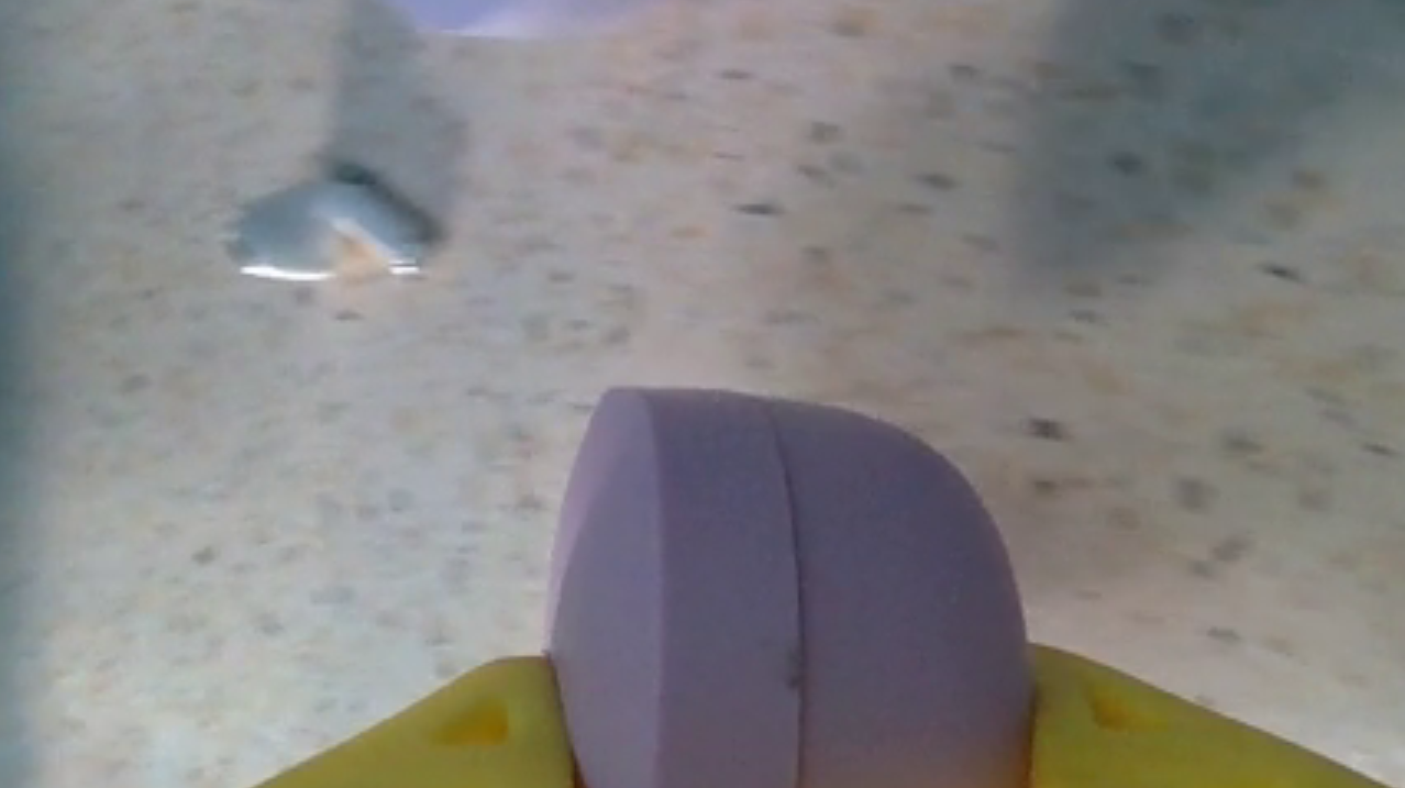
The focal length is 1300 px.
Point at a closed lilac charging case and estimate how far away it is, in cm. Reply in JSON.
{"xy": [793, 723], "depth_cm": 7.3}
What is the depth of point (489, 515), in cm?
17.6
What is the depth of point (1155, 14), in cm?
10.4
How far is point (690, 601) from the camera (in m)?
0.074
